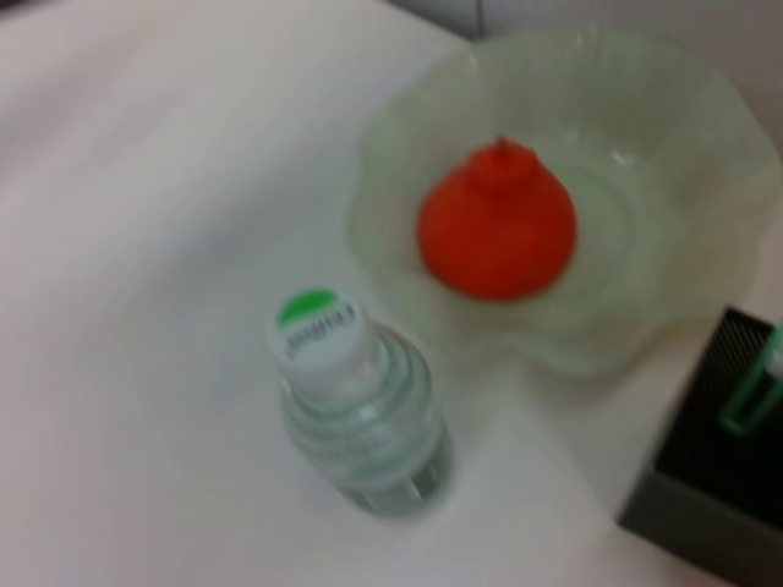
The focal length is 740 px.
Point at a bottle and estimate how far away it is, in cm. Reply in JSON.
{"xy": [356, 410], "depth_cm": 25.1}
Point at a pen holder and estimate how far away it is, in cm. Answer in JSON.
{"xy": [716, 491], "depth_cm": 24.6}
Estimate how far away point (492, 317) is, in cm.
40.5
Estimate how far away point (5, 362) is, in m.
0.443
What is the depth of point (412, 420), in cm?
27.1
